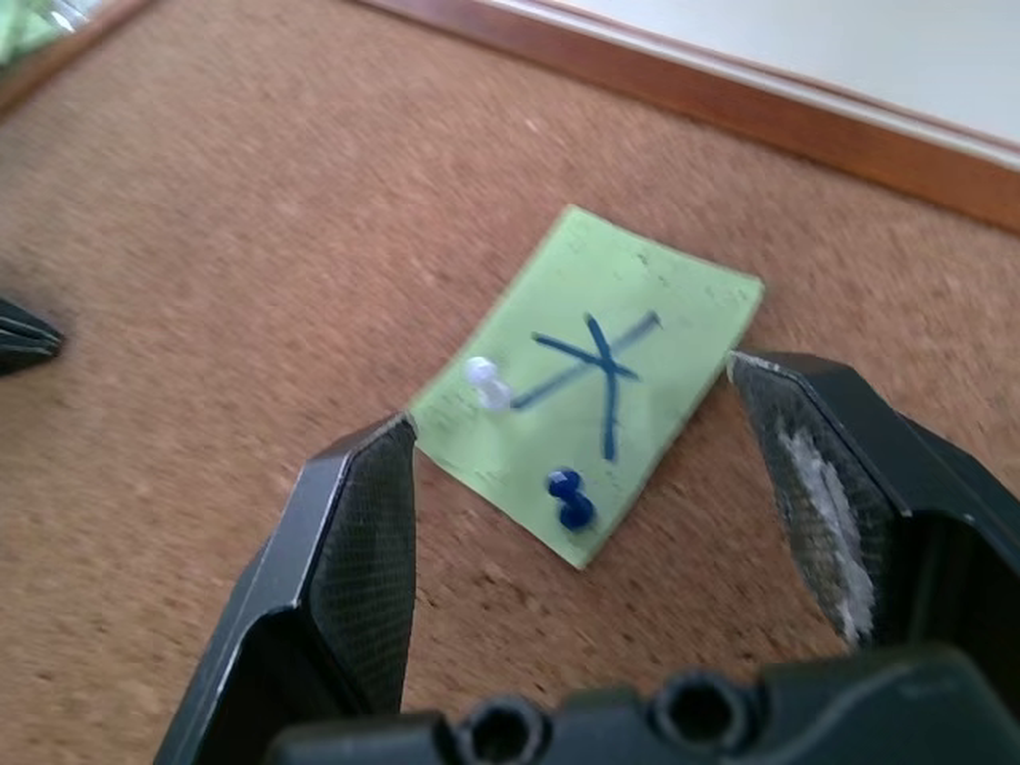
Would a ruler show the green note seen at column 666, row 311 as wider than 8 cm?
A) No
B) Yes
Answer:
A) No
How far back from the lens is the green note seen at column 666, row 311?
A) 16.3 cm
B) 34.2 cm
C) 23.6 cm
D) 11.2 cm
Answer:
A) 16.3 cm
